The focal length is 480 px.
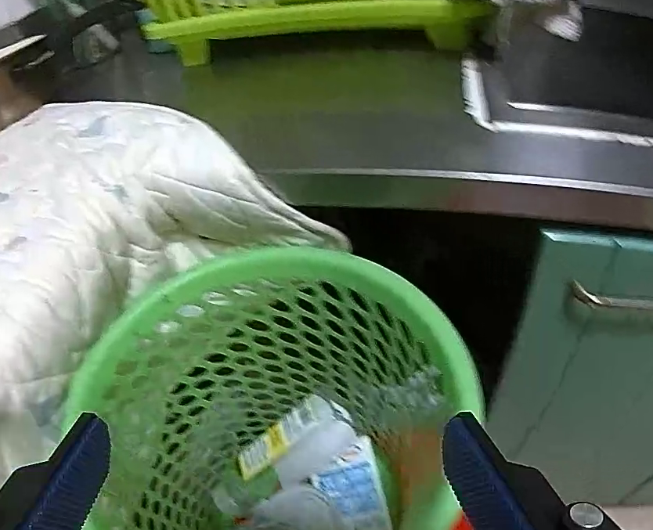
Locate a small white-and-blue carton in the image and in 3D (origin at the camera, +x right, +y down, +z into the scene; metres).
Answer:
[351, 494], at (0.028, 0.211, 0.411)

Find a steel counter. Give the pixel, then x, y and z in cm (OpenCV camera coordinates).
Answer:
(351,127), at (2.1, -10.8, 37.0)

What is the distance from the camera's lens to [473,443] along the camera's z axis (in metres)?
0.099

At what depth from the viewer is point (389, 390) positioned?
389 mm

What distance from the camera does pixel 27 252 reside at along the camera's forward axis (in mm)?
302

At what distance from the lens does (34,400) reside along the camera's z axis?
0.259 metres

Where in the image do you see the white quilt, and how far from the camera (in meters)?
(55, 244), 0.304 meters

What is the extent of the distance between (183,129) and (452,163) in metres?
0.220

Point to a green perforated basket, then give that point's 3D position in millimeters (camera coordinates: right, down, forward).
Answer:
(118, 354), at (-152, 65, 327)

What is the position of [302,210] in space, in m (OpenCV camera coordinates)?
(-0.018, -0.041, 0.368)

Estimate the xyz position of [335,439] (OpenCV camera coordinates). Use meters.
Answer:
(0.011, 0.166, 0.440)

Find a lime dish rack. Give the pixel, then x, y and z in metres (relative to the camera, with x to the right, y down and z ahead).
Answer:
(313, 16), at (-0.007, -0.252, 0.444)

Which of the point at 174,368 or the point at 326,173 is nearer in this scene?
the point at 326,173

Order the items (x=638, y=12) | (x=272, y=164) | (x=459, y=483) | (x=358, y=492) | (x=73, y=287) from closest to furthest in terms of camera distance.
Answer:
(x=459, y=483) → (x=73, y=287) → (x=272, y=164) → (x=358, y=492) → (x=638, y=12)

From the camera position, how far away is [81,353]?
308 mm

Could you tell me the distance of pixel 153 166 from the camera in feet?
1.180

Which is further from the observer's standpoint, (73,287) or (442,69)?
(442,69)

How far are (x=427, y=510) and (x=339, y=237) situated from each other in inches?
8.88

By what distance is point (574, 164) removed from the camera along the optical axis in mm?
306

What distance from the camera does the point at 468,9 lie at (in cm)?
40.0

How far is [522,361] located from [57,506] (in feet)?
1.441

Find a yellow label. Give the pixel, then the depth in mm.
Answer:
[274,447], 439 mm

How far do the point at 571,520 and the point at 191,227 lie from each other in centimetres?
35.4
